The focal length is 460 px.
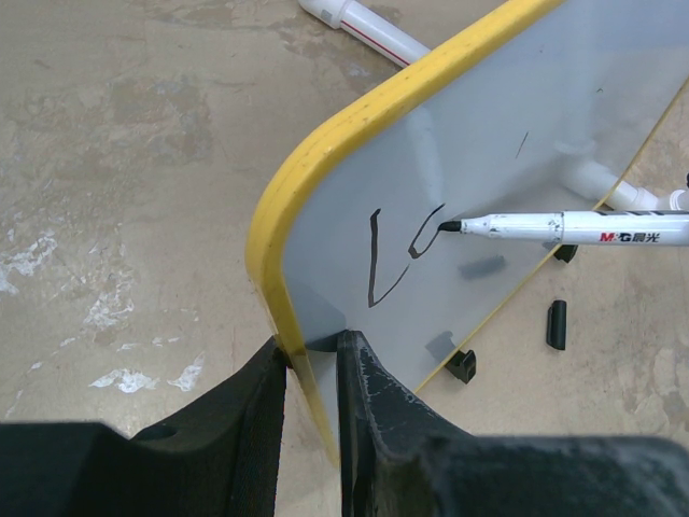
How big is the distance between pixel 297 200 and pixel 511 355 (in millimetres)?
341

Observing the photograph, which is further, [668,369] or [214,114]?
[668,369]

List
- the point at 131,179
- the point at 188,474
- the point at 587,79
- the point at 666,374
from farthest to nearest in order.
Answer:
the point at 666,374 > the point at 131,179 > the point at 587,79 > the point at 188,474

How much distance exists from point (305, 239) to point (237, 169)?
11.48 inches

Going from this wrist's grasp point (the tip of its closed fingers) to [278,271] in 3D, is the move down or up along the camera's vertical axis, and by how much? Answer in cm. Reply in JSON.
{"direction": "up", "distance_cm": 2.3}

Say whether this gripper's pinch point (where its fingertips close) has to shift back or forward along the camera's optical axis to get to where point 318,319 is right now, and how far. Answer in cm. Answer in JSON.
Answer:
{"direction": "back", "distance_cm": 2.6}

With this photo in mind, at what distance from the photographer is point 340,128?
83 mm

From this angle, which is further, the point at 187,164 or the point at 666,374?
the point at 666,374

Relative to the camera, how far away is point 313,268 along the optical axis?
10.4 cm

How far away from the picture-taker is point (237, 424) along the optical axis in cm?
7.6

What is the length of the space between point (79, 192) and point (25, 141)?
55 millimetres

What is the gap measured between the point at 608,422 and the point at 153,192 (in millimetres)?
411

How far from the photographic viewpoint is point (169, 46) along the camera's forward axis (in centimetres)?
38.4

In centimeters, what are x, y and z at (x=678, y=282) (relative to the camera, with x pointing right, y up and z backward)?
(32.0, -2.3, -43.9)

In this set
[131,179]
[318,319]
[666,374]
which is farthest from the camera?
[666,374]

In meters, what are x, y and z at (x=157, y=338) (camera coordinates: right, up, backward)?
(-0.130, -0.056, -0.319)

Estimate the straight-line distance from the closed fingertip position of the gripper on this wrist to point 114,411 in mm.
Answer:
222

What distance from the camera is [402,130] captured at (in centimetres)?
9.6

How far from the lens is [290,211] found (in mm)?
84

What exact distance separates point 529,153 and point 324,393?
0.109m

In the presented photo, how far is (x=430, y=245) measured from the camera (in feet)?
0.490

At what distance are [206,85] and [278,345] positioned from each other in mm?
323

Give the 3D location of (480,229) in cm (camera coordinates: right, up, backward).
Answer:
(4.3, 0.9, -14.6)

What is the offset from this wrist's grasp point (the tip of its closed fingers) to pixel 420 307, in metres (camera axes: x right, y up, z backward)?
(0.039, 0.006, -0.039)

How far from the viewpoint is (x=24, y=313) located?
0.998ft

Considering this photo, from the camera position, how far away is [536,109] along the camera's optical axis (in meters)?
0.139
